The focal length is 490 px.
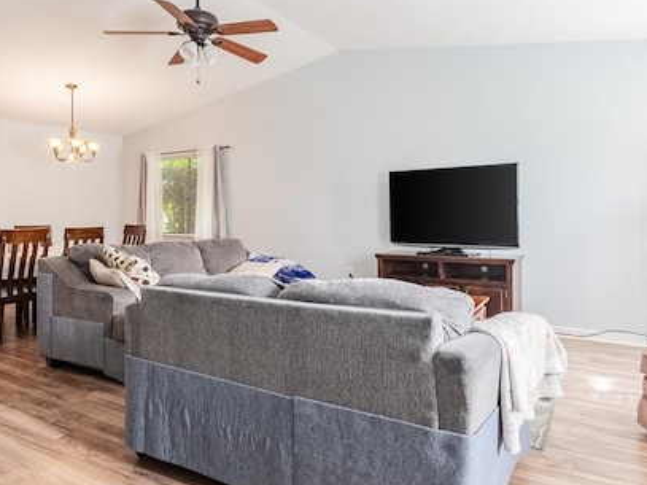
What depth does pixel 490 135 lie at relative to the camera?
473 cm

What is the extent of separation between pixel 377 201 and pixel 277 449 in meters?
3.79

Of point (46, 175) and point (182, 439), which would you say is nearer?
point (182, 439)

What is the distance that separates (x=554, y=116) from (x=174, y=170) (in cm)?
479

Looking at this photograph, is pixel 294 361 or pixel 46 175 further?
pixel 46 175

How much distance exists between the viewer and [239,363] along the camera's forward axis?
6.04 ft

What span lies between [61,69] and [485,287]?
14.9 feet

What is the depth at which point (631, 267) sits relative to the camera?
14.1ft

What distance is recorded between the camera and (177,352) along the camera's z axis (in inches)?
79.2

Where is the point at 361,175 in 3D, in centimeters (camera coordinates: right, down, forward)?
(41, -74, 536)

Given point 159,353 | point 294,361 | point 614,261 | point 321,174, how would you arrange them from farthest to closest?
point 321,174
point 614,261
point 159,353
point 294,361

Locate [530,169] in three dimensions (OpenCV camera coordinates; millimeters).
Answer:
(1898, -682, 4591)

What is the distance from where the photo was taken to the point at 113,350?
10.4 ft

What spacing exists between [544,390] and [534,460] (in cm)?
40

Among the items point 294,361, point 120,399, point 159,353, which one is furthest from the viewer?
point 120,399

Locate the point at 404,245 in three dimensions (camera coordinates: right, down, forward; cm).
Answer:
(83, 3, 515)

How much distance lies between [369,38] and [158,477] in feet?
13.9

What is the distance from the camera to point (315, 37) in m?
4.92

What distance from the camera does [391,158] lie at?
17.0 feet

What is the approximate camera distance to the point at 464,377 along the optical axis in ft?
4.72

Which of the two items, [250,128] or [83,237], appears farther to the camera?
[250,128]

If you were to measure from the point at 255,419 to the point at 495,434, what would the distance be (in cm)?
82

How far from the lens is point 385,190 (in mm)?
5233
